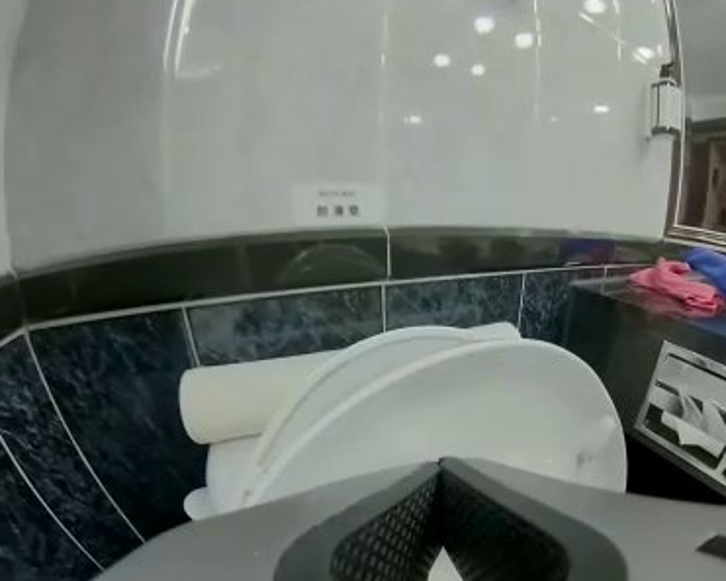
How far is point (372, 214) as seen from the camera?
34.3cm

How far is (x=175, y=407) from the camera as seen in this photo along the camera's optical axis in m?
0.343

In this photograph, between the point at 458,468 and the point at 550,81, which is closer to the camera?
the point at 458,468

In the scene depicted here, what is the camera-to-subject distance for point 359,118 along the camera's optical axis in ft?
1.023

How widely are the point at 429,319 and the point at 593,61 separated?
1.754 feet

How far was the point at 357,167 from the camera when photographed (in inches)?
12.84

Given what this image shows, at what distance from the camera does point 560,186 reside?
39.0 centimetres

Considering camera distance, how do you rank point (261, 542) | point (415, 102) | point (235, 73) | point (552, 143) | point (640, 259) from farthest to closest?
point (640, 259), point (552, 143), point (415, 102), point (235, 73), point (261, 542)

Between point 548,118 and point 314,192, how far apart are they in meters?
0.359

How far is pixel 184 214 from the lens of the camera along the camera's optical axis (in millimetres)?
300

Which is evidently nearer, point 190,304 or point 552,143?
point 190,304

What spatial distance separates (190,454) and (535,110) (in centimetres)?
68.3

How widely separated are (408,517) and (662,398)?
1.549 feet

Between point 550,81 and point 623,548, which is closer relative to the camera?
point 623,548

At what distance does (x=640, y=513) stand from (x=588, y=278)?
1.789 ft

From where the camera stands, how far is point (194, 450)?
14.22 inches

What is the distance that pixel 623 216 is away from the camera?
439mm

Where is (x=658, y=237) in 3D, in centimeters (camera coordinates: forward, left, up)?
(48.5, -69.3, 14.8)

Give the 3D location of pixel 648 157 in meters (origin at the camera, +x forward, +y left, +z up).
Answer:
(0.419, -0.583, 0.308)

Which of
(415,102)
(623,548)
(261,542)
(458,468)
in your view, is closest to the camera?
(623,548)

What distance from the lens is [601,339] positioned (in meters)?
0.390

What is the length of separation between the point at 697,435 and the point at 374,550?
478mm

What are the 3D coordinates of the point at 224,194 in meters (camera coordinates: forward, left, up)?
(0.304, 0.147, 0.099)
